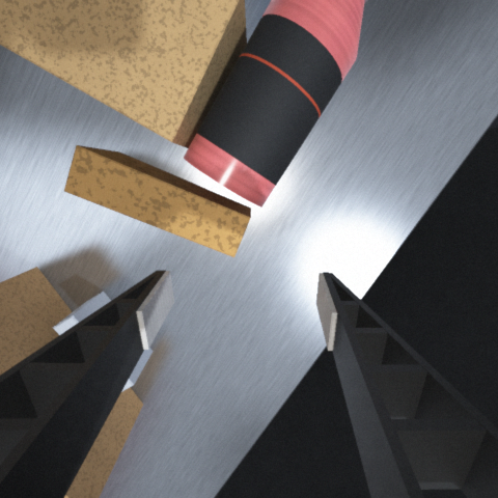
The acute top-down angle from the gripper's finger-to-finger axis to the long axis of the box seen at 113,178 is 22 deg.
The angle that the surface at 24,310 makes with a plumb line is 0 deg.
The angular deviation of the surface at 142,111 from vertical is 90 deg.
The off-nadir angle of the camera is 14 deg.
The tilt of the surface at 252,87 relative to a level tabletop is 22 deg.
